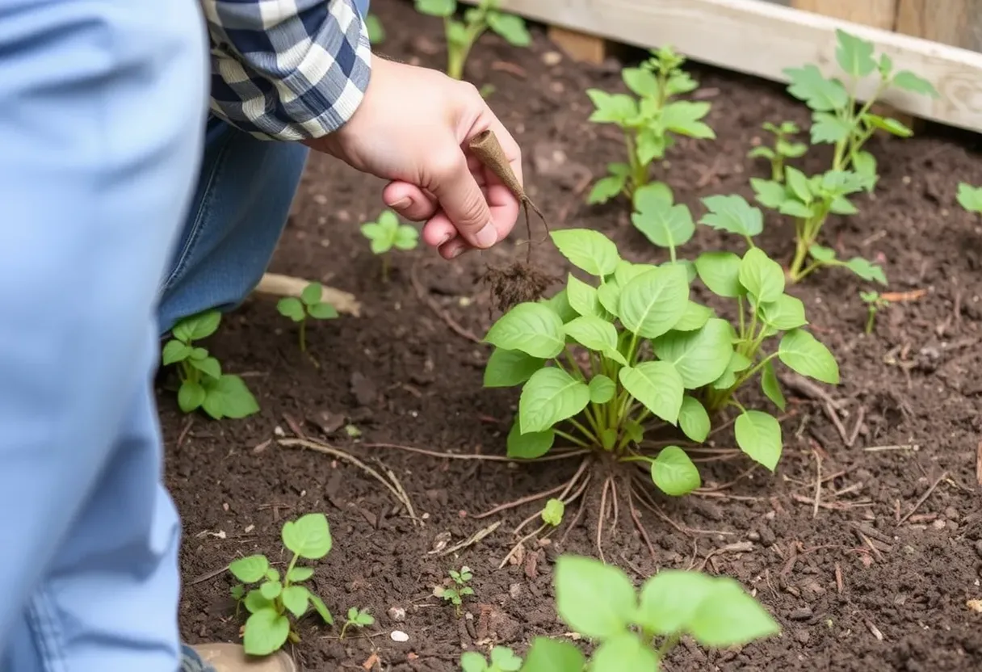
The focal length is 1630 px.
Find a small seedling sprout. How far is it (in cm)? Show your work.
Location: (281, 586)
Opposite edges: (249, 654), (315, 514)
Span in pixels = sqrt((315 - 249)^2 + (654 - 514)^2) = 155 px
Real span: about 10.0 cm
Distance from the camera = focal length * real span / span in pixels = 1630 * 10.0 / 155 = 105.2 cm
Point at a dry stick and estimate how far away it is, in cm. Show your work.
Location: (357, 464)
Opposite edges: (280, 439), (419, 521)
Span in pixels = sqrt((419 - 280)^2 + (521 - 439)^2) = 161 px
Real span: about 12.0 cm
Distance from the camera = focal length * real span / span in pixels = 1630 * 12.0 / 161 = 121.5 cm
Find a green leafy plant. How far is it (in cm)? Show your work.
Location: (844, 140)
Opposite edges: (789, 275), (873, 45)
Span in pixels = sqrt((873 - 789)^2 + (275 - 45)^2) = 245 px
Real span: about 20.3 cm
Distance from the camera = focal length * real span / span in pixels = 1630 * 20.3 / 245 = 135.1 cm
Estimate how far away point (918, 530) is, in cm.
114.4
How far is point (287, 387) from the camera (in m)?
1.262
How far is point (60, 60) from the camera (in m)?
0.863
